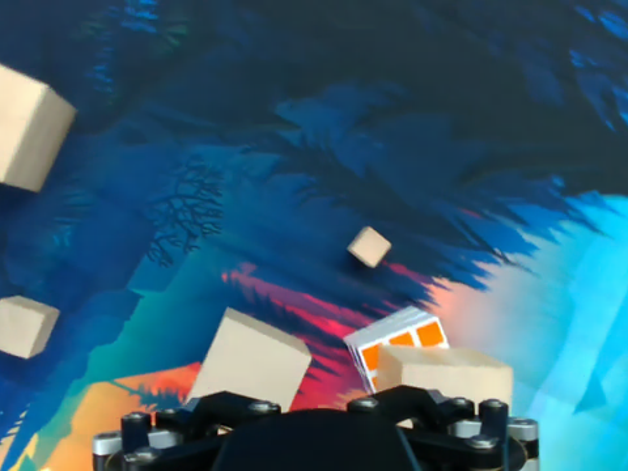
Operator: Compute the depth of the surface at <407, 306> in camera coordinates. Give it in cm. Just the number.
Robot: 42.6
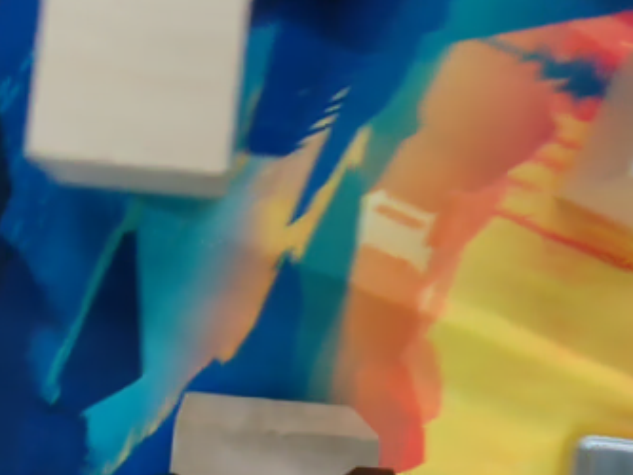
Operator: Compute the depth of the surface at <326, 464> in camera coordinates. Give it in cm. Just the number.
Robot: 24.0
